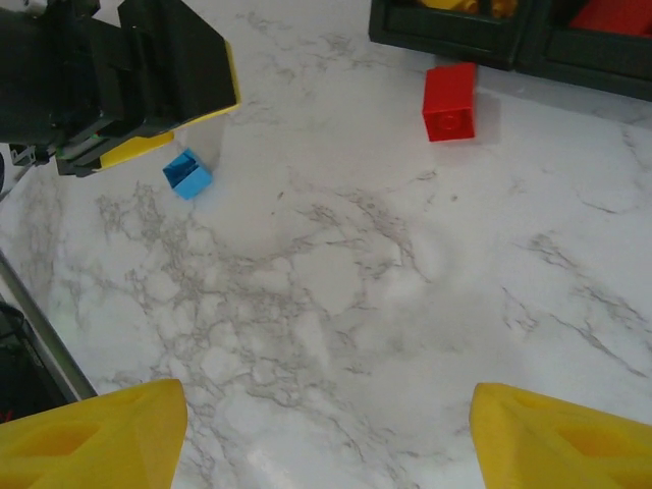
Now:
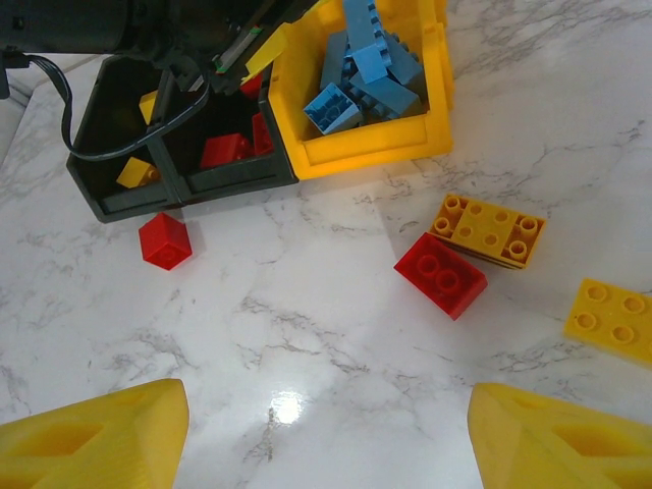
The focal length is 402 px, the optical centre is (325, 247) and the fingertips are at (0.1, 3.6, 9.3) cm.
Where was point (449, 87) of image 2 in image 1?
out of view
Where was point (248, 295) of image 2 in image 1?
[546, 235]
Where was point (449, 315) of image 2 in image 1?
out of view
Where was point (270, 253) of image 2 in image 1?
[608, 197]
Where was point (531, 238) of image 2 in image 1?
out of view
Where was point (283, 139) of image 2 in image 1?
out of view
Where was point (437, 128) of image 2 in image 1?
out of view
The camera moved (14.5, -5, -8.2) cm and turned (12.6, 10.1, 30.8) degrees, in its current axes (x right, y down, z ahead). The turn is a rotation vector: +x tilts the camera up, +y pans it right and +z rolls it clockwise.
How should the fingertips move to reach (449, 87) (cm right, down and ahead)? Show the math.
Same point in image 1: out of view, so can't triangulate
Depth ≈ 27.6 cm
Right of the camera = (x - centre x) × depth / focal length = (449 - 325) × 27.6 / 402 = 8.5 cm
Down from the camera = (y - centre y) × depth / focal length = (87 - 247) × 27.6 / 402 = -11.0 cm
Offset = (right, down, depth) - fingertips = (8.5, -11.0, 27.6) - (0.1, 3.6, 9.3) = (8.4, -14.6, 18.3) cm
Is that point where the fingertips would close? no
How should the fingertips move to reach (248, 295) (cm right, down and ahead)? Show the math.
Same point in image 1: (546, 235)
Lens distortion: small
Without the rotation = (546, 235) rotated by (-12.6, -10.1, -30.8) degrees = (451, 232)
Shift in x = 451 - 248 = 203 px
Pixels from centre = 451 - 325 = 126 px
Depth = (focal length × move right - pixels from centre × move ahead) / shift = (402 × 14.5 - 126 × (-8.2)) / 203 = (5829 - (-1033.2)) / 203 = 6862.2 / 203 = 33.8 cm
Right of the camera = (x - centre x) × depth / focal length = (248 - 325) × 33.8 / 402 = -6.5 cm
Down from the camera = (y - centre y) × depth / focal length = (295 - 247) × 33.8 / 402 = 4.0 cm
Offset = (right, down, depth) - fingertips = (-6.5, 4.0, 33.8) - (0.1, 3.6, 9.3) = (-6.6, 0.4, 24.5) cm
Is that point where the fingertips would close? no
